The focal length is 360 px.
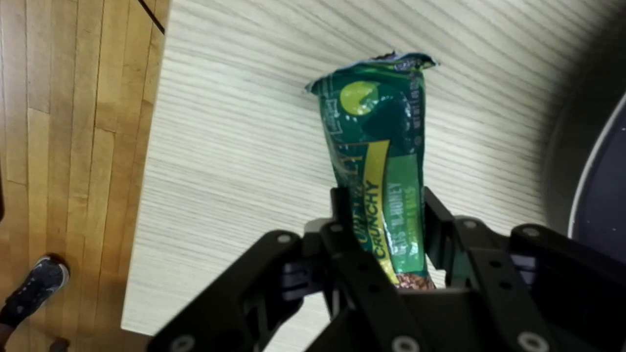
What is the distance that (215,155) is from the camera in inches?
8.92

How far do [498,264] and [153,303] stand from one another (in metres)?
0.273

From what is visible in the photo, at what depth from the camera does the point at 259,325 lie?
0.102m

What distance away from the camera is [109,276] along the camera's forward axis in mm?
1250

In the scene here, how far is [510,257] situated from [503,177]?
0.499 feet

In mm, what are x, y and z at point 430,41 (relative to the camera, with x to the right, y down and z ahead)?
(62, -71, 194)

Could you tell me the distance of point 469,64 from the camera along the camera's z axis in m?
0.199

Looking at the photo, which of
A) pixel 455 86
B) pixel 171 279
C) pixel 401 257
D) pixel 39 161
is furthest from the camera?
pixel 39 161

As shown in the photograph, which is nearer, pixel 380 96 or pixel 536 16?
pixel 380 96

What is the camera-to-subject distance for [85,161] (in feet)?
3.427

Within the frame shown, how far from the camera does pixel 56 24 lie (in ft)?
2.879

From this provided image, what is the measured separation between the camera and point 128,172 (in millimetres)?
1059

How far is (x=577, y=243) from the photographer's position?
0.115m

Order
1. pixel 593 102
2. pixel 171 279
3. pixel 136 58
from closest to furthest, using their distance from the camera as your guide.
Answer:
pixel 593 102 → pixel 171 279 → pixel 136 58

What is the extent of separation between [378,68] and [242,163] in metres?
0.127

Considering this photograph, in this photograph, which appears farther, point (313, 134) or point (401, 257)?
point (313, 134)

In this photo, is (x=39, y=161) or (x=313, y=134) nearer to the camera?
(x=313, y=134)

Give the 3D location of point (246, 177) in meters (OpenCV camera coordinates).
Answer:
(-0.046, 0.003, 0.233)

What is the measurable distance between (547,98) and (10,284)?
168.4 cm

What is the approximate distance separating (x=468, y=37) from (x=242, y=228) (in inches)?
7.28

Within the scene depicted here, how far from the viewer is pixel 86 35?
887 millimetres

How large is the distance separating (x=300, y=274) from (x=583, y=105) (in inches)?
6.76

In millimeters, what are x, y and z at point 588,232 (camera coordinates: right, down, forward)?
(184, 41, 242)
